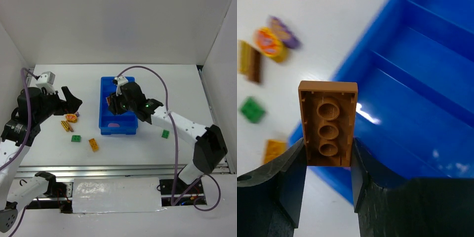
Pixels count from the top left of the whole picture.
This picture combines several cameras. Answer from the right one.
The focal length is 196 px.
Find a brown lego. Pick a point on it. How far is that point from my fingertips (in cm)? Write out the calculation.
Where the fingertips would meet: at (328, 142), depth: about 14.9 cm
Brown lego: at (328, 123), depth: about 11.5 cm
Forward = object depth - fingertip depth = 11.5 - 14.9 = -3.4 cm
Right of the fingertips: about 0.1 cm
Down from the fingertips: about -1.6 cm
Distance = sqrt(forward^2 + right^2 + down^2) = sqrt((-3.4)^2 + 0.1^2 + (-1.6)^2) = 3.8 cm
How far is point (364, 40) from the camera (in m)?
0.246
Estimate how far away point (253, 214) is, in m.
0.057
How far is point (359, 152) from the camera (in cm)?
11.2
